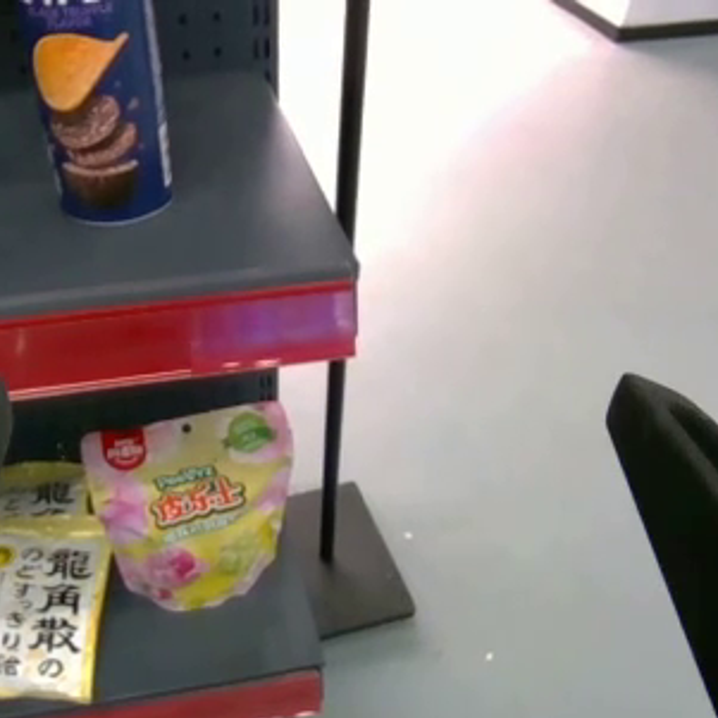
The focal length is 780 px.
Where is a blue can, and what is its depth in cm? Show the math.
Location: (101, 108)
Edge pixels: (40, 116), (163, 99)
Size in pixels = √((163 − 40)² + (116 − 99)²) = 124 px
Actual size ≈ 6.5 cm
Depth = focal length × actual size / size in pixels = 780 × 6.5 / 124 = 40.9 cm
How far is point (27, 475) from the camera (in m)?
0.86
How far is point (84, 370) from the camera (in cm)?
40.0
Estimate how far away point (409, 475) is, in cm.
160.8
